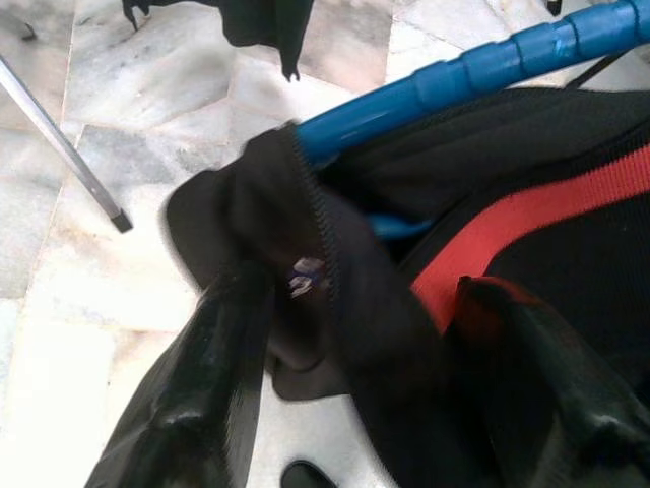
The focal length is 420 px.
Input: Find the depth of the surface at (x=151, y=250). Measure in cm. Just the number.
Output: 72.0
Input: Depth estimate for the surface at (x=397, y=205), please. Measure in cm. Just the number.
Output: 10.8
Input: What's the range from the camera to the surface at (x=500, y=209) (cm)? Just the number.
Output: 10.6
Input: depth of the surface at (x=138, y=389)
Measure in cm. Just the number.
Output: 6.3
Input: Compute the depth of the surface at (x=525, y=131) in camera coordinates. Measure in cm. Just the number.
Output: 9.8
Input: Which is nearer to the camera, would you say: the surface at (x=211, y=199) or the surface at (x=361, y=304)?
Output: surface at (x=361, y=304)
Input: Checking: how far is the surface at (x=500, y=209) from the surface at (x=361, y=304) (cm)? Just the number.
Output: 4.8
